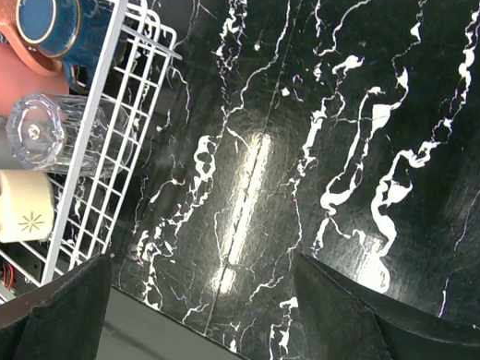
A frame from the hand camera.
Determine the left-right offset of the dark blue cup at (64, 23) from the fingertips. 11.5 cm left
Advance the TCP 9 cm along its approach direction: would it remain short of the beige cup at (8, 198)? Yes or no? Yes
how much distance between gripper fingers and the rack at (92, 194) 21.5 cm
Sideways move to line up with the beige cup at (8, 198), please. 17.6 cm left
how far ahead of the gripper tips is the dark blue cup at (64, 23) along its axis 23.2 cm
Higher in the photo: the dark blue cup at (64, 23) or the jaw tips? The dark blue cup at (64, 23)
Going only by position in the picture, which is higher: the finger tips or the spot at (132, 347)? The finger tips
